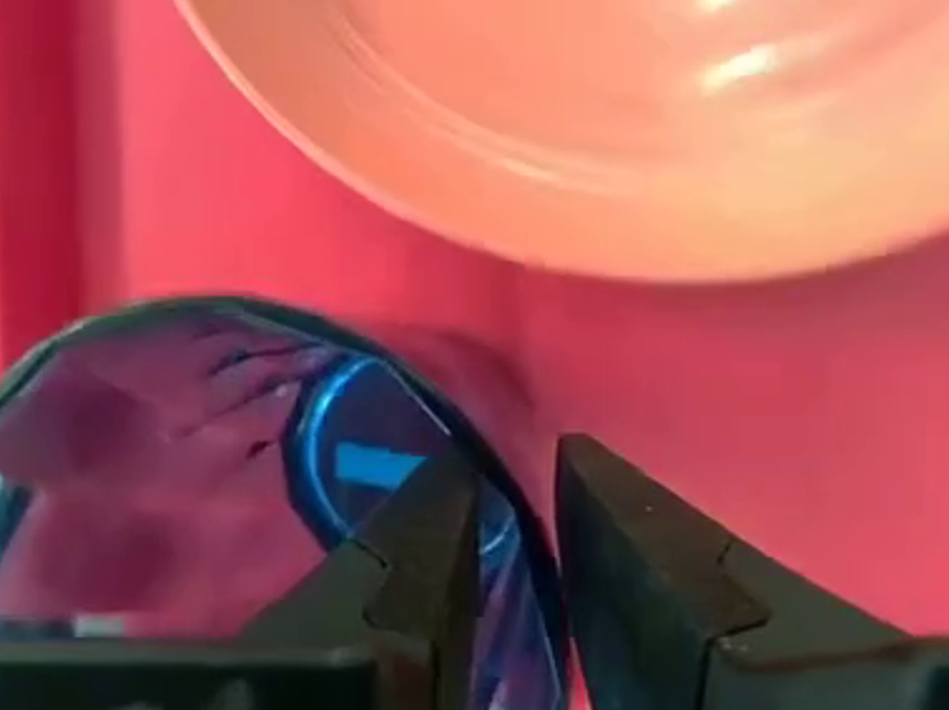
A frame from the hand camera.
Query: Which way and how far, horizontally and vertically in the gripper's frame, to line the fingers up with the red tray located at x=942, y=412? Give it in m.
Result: 0.106 right, then 0.027 down
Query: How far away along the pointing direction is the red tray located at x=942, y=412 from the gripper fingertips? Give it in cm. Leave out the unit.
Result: 7.8
